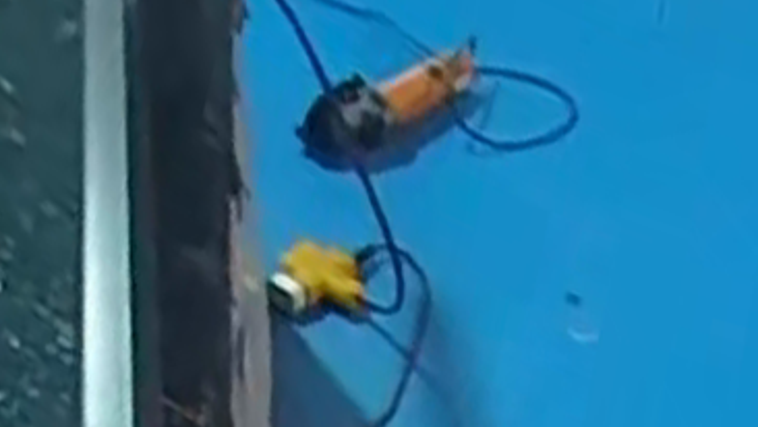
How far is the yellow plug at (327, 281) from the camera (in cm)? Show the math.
Edge pixels: (266, 281), (366, 281)
True span ~ 11.4 cm
Span in pixels = 366 - 266 = 100 px
Focal length ~ 1640 px
Depth = focal length * true span / span in pixels = 1640 * 11.4 / 100 = 187.0 cm
